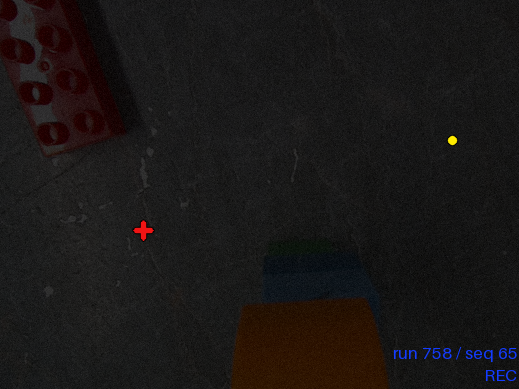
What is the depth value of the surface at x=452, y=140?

Roughly 0.215 m.

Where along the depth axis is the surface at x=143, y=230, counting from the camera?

Roughly 0.231 m.

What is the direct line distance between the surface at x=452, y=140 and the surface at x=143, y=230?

Roughly 0.162 m.

